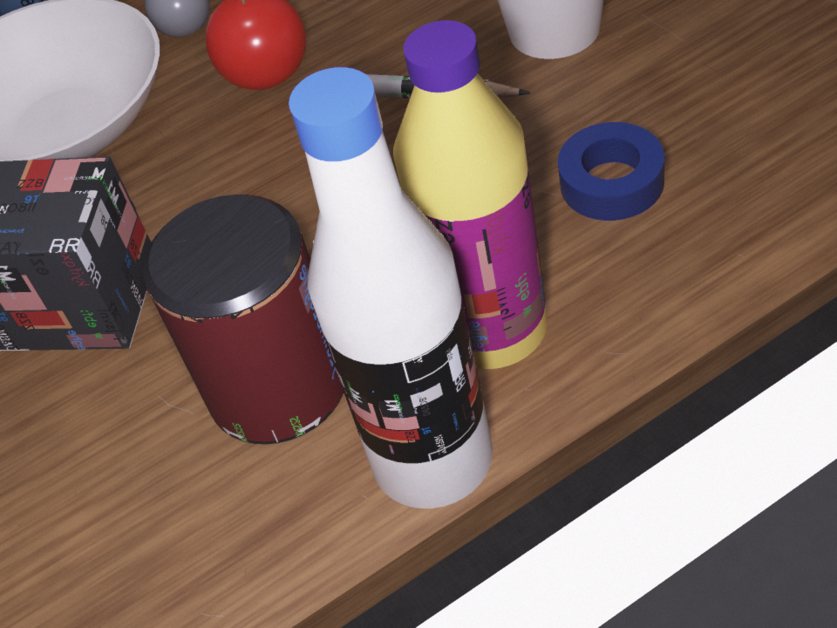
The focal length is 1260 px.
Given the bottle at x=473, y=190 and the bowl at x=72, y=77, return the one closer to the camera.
the bottle
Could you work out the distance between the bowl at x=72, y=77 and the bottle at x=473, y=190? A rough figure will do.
16 inches
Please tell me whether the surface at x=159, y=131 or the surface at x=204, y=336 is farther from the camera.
the surface at x=159, y=131
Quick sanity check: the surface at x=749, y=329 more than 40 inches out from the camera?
no
